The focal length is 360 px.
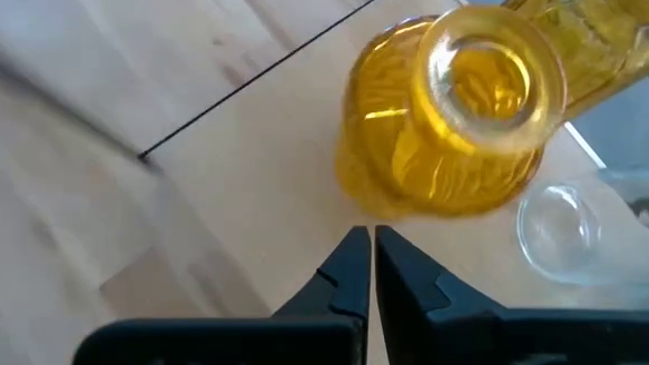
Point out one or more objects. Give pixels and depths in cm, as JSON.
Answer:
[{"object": "amber vase", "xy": [453, 112], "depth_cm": 9.4}]

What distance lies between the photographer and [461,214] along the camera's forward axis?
0.390ft

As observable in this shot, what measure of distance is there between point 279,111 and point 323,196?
50mm

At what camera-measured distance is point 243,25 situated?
0.803ft

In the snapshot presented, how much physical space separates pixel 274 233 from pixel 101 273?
10.8cm

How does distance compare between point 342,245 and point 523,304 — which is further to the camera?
point 523,304

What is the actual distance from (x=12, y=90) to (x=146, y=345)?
25.8cm

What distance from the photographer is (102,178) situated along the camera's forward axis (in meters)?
0.217

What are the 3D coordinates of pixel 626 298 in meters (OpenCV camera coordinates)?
(0.171, 0.066, 0.197)

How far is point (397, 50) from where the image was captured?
114mm

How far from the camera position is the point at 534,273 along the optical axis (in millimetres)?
195

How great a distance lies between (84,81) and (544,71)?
247 millimetres

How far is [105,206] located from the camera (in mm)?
215

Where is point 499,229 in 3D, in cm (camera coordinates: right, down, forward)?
(9.7, 2.6, 19.7)

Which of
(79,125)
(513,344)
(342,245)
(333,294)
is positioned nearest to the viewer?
(513,344)

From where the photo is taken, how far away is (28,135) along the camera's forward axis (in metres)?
0.216

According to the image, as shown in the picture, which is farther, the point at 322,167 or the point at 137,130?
the point at 137,130

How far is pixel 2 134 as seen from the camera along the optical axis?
0.215 meters
